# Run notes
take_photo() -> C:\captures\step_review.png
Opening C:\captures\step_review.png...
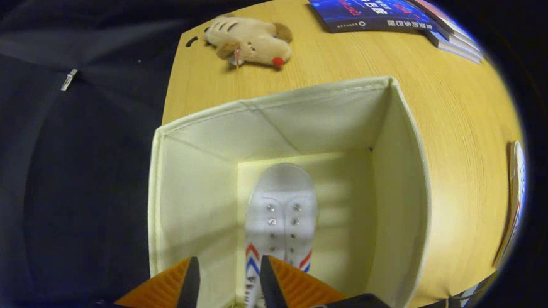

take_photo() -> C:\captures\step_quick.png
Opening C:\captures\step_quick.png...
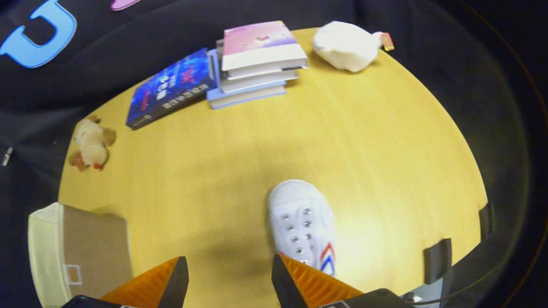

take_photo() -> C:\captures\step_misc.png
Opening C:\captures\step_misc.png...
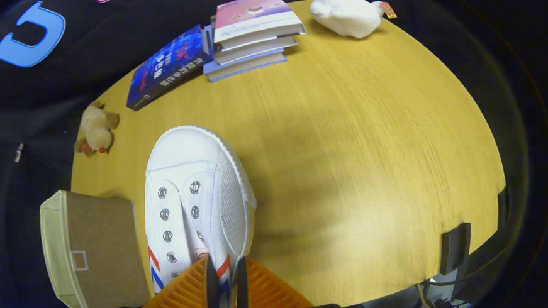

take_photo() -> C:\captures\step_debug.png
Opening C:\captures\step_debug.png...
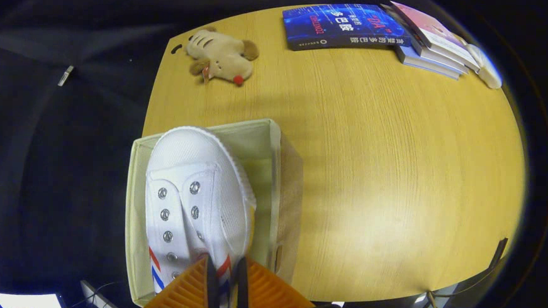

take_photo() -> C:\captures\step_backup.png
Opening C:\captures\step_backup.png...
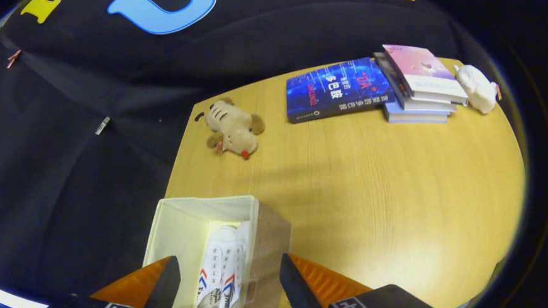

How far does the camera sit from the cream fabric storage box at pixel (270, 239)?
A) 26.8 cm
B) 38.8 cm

A

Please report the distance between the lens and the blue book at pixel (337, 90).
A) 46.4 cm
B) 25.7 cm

A

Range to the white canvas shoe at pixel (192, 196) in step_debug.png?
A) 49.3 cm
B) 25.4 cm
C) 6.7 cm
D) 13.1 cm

D

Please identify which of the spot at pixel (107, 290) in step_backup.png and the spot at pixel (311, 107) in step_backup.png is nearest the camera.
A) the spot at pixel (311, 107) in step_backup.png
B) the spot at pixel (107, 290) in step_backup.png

B

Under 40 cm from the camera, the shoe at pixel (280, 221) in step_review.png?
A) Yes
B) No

A

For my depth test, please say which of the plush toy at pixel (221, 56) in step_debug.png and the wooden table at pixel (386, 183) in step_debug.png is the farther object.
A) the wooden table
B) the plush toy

B

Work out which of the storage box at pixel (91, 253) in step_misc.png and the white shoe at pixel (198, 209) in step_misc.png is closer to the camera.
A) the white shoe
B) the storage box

A

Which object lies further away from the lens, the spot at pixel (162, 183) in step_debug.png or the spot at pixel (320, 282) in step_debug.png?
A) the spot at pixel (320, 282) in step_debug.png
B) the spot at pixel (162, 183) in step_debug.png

A

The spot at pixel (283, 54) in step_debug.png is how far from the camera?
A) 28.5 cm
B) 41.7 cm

B

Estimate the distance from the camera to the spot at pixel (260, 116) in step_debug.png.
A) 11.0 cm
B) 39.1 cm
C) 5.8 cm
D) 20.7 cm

B

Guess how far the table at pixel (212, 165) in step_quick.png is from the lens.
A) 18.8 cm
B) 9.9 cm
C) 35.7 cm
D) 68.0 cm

C

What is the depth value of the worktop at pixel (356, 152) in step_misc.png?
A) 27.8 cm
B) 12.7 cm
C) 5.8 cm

A

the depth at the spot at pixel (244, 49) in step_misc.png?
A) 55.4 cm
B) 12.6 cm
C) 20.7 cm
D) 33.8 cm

D

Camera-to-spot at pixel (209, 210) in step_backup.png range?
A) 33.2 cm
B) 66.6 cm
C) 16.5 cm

A

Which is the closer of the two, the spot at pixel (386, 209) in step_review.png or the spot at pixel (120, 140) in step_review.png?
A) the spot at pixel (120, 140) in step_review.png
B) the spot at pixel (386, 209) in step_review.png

B

